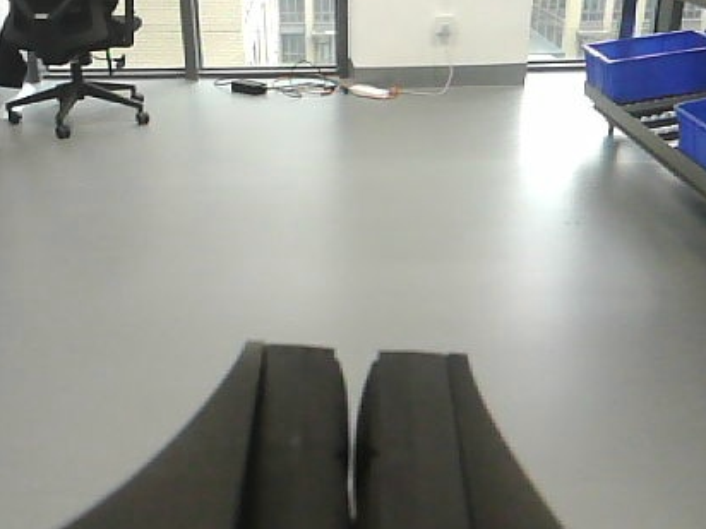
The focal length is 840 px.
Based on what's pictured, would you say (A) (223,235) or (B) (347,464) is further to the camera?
(A) (223,235)

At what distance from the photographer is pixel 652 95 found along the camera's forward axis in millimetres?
3170

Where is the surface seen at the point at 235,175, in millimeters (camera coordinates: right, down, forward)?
(-425, -325, 3068)

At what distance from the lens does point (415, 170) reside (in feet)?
10.177

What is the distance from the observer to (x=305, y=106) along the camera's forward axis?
3904 millimetres

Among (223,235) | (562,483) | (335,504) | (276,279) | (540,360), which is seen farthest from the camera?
(223,235)

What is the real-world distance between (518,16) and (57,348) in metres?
2.984

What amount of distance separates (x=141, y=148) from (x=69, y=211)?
0.690m

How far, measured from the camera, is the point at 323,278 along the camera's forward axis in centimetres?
231.3

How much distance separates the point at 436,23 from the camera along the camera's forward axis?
4.166m

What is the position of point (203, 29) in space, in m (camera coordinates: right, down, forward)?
(-0.784, -1.233, 4.395)

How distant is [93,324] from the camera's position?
2.090 metres

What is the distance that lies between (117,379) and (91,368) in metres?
0.079

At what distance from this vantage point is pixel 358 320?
6.898ft

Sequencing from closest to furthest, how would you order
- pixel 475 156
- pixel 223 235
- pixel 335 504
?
pixel 335 504, pixel 223 235, pixel 475 156

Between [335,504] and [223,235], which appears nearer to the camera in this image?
[335,504]

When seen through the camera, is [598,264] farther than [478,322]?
Yes

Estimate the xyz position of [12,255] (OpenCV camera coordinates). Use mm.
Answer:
(-984, -26, 2457)

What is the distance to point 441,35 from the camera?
4.184 metres

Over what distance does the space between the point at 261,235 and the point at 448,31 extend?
6.792 ft

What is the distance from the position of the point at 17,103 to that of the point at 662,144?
2673mm

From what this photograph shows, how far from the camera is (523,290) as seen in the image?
2240 mm

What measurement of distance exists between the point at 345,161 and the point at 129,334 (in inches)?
54.12
